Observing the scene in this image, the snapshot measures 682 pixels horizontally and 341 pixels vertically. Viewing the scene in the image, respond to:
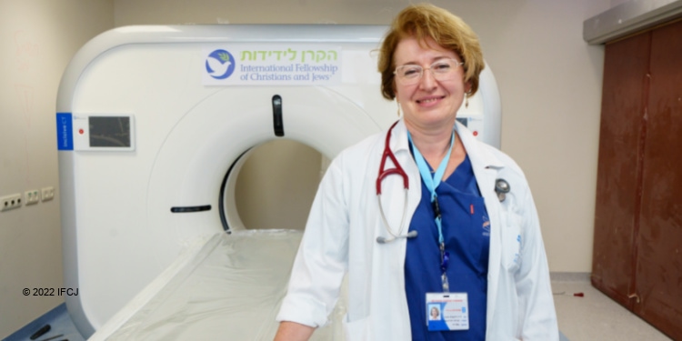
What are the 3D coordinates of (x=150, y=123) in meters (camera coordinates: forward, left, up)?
(1.74, 0.70, 0.17)

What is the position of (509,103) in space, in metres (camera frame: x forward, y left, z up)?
(3.24, -1.15, 0.46)

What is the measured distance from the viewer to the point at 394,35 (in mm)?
932

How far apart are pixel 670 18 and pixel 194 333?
2.67 meters

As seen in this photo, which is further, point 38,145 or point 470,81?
point 38,145

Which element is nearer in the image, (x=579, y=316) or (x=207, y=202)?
(x=207, y=202)

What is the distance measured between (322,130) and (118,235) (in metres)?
0.86

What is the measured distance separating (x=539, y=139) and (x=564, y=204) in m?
0.48

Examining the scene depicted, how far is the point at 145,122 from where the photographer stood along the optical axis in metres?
1.74

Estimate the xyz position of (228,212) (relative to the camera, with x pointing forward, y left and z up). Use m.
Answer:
(2.22, 0.52, -0.19)

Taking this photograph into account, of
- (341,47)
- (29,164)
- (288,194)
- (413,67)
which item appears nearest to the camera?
(413,67)

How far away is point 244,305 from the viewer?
1.31m

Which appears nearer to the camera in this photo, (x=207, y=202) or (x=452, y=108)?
(x=452, y=108)

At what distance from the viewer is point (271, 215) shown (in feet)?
11.1

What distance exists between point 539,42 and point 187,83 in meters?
2.45

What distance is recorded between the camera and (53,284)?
8.99 ft

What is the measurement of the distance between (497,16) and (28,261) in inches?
124

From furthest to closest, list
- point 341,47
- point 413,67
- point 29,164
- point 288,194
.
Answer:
point 288,194 > point 29,164 > point 341,47 > point 413,67

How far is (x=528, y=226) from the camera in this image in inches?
36.4

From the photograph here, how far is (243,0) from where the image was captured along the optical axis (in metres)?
3.24

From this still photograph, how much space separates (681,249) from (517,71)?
1.44m

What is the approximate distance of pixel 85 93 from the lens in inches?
68.6

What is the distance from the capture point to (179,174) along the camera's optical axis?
69.7 inches
